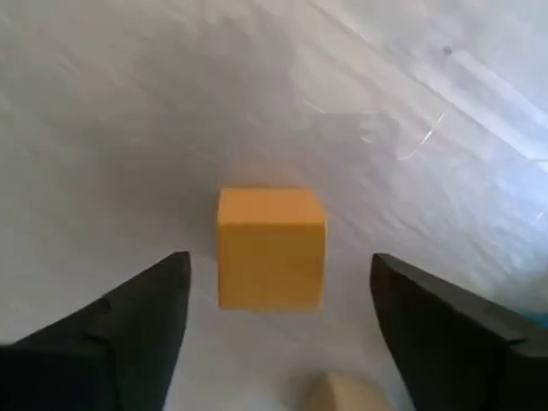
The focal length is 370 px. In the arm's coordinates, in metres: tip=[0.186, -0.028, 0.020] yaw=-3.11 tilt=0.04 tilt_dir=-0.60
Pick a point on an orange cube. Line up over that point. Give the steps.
Orange cube: at (270, 248)
Spot straight below the gripper: (286, 269)
Offset right in the image ≈ -0.005 m
Offset up in the image ≈ 0.010 m
Image right, in the arm's axes = (cos(yaw), sin(yaw)) = (cos(-3.11), sin(-3.11)) = (-1.000, -0.032)
Image up, in the arm's axes = (-sin(yaw), cos(yaw)) = (0.032, -1.000)
Move = offset right × image right + offset up × image up = -0.005 × (-1.000, -0.032) + 0.010 × (0.032, -1.000) = (0.005, -0.010) m
Goal = tip + move = (0.186, -0.028) + (0.005, -0.010) = (0.191, -0.038) m
Length of the move = √(0.005² + (-0.010)²) = 0.011 m
Lined up before moving (within 0.02 m)? 0.011 < 0.02, so yes
